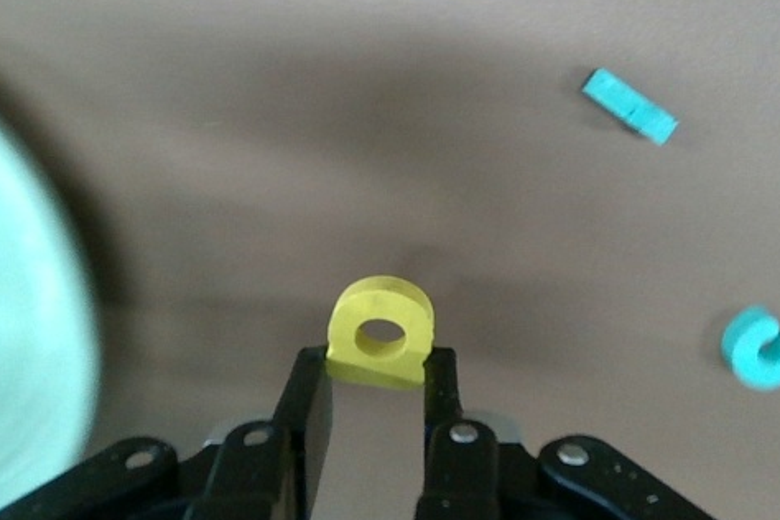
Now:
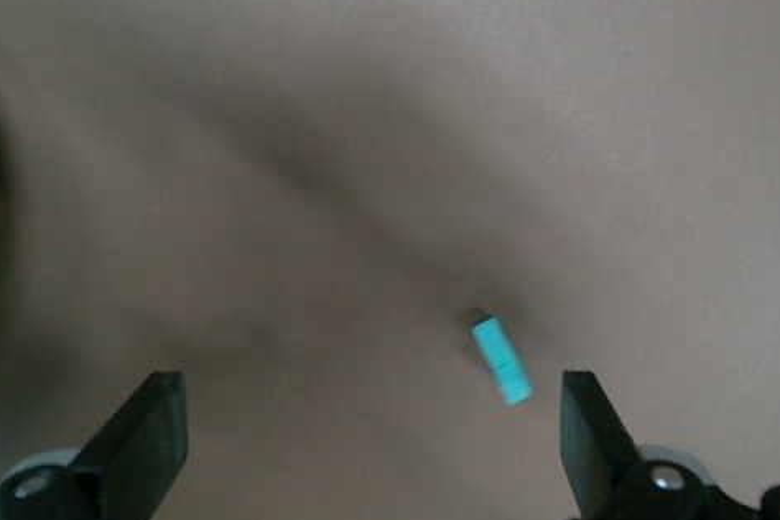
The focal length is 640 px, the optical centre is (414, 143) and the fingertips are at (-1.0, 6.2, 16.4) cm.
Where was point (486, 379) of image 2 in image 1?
[625, 135]
